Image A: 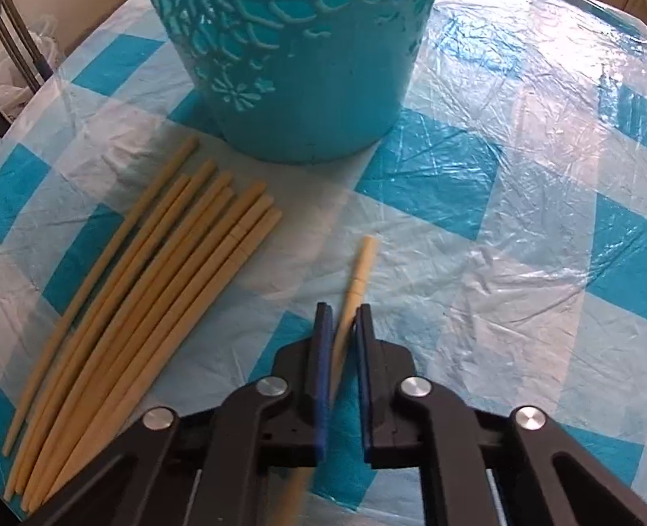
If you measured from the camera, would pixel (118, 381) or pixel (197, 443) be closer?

pixel (197, 443)

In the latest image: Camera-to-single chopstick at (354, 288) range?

13.4 cm

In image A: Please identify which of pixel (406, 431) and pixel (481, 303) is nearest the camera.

pixel (406, 431)

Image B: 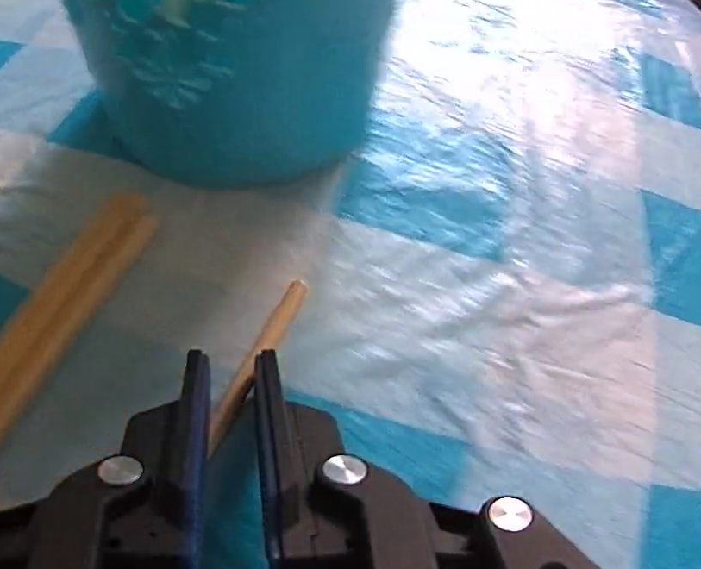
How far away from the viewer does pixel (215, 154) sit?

14.8 cm

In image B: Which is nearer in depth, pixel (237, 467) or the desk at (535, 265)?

pixel (237, 467)

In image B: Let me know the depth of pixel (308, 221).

15.8 cm

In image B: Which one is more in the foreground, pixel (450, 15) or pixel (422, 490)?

pixel (422, 490)

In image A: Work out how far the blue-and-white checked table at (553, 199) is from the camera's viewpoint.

14.2 cm

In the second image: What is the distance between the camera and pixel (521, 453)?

12.6 cm

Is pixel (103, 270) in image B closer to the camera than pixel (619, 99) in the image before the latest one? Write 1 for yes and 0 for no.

1

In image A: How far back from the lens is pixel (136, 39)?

20.0 cm

